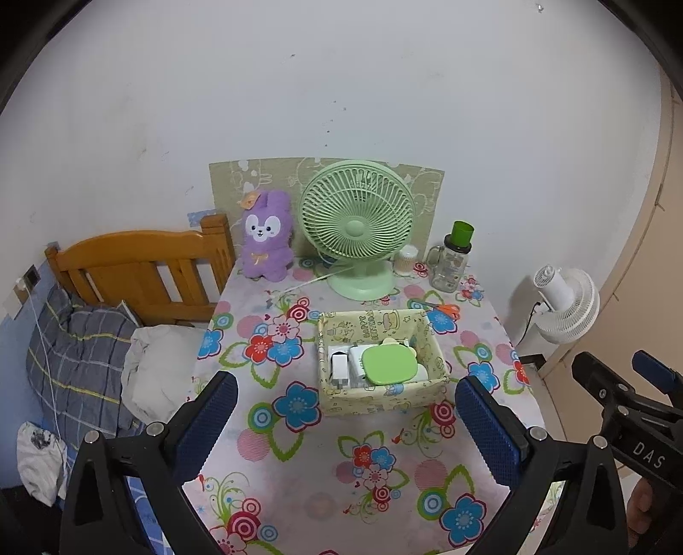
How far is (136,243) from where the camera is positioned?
1.996 feet

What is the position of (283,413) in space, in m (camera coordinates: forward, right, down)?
(0.409, -0.104, 0.194)

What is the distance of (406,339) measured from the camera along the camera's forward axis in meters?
0.508

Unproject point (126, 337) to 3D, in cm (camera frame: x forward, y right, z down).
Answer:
(67.2, -75.7, 13.4)

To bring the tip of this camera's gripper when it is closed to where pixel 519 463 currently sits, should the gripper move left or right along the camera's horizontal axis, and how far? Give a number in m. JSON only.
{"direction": "right", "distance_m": 0.054}

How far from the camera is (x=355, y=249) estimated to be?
487 millimetres

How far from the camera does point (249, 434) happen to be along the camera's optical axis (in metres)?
0.372

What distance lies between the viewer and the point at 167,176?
1.728 feet

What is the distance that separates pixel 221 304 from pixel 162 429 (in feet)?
1.867

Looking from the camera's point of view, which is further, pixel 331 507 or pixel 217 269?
pixel 217 269

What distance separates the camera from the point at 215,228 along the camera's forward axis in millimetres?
608

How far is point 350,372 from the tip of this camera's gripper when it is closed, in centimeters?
31.7

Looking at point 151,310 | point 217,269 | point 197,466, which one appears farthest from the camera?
point 151,310

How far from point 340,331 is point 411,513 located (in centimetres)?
34.3

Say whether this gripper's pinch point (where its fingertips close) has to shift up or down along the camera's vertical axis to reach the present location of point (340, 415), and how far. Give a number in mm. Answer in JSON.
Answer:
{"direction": "down", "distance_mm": 161}

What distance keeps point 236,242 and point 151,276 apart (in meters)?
0.354

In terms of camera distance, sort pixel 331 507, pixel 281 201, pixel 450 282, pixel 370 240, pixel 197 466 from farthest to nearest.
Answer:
pixel 450 282 → pixel 281 201 → pixel 370 240 → pixel 331 507 → pixel 197 466

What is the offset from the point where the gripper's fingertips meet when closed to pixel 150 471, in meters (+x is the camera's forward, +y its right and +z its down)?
(-0.085, -0.054, 0.013)

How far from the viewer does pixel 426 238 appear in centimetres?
72.1

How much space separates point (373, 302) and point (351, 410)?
0.294m

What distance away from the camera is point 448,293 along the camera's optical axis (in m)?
0.665

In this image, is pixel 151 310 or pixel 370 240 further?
pixel 151 310

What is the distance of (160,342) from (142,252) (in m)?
0.315

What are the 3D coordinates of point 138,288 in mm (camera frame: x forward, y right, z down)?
(730, -742, -36)

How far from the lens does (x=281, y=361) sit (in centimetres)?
48.5

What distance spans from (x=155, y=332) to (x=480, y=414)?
0.759 meters

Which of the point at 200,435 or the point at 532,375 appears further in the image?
the point at 532,375
